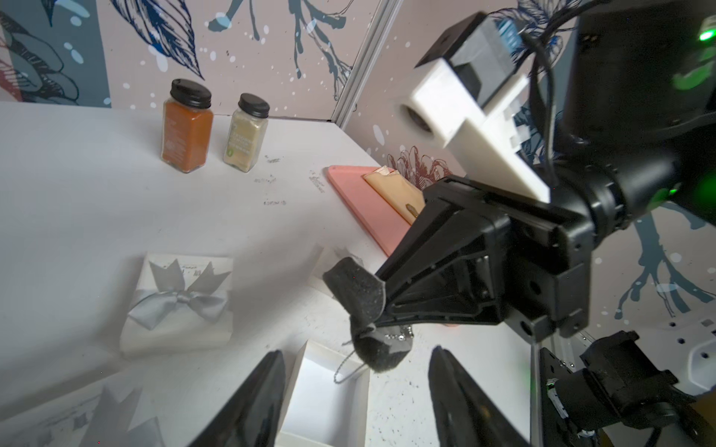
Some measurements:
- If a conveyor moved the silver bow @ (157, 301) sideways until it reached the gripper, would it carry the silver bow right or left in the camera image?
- Right
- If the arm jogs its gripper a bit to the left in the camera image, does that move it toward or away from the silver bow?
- Toward
